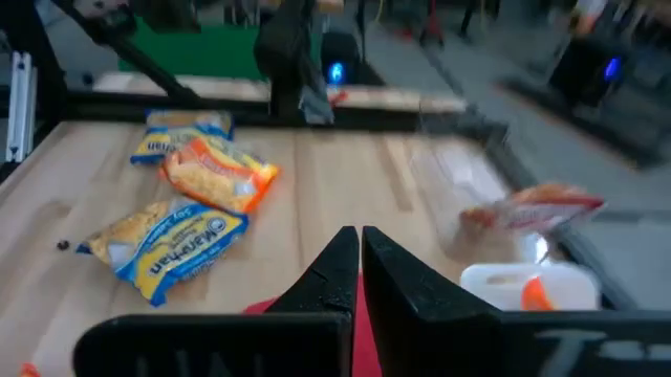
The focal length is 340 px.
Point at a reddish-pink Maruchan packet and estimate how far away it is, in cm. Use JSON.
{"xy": [541, 207], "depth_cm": 37.1}
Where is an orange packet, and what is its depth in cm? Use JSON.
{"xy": [208, 176], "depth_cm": 43.1}
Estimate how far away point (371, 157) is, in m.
0.572
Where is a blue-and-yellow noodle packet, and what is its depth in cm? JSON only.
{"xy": [164, 244], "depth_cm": 34.9}
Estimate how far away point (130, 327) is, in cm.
3.5
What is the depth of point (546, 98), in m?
3.231
